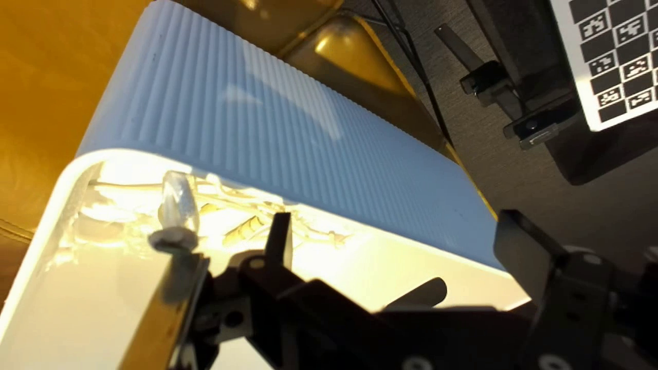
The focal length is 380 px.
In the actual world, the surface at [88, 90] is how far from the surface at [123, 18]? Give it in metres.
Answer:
Estimated: 0.075 m.
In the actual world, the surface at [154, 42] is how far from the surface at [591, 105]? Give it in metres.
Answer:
Estimated: 0.338 m.
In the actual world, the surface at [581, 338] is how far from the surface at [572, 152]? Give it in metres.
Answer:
Estimated: 0.429 m.
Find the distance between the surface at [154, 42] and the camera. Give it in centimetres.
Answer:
Estimated at 19.7 cm.
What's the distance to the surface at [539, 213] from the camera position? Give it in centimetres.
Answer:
The depth is 186.1 cm.
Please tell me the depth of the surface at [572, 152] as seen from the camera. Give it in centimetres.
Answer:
The depth is 43.3 cm.
